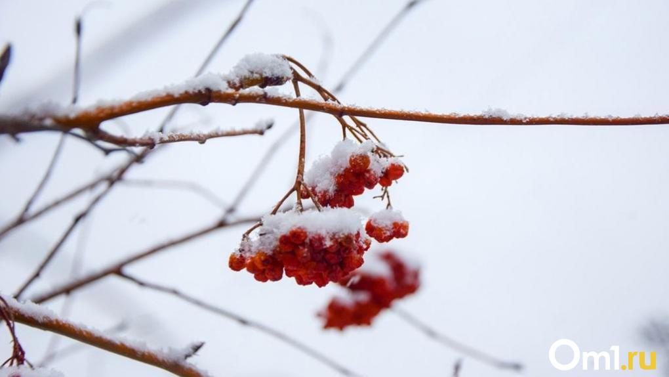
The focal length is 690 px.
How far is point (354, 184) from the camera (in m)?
0.418
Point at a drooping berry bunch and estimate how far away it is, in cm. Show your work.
Position in the image: (326, 188)
Opposite edges: (298, 62), (328, 282)
Apparent span = √((328 - 298)² + (282 - 62)²) = 222 px
Physical span ≈ 13.0 cm
Depth = focal length · physical span / apparent span = 690 · 13.0 / 222 = 40.4 cm
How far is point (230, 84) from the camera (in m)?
0.345
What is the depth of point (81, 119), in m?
0.310
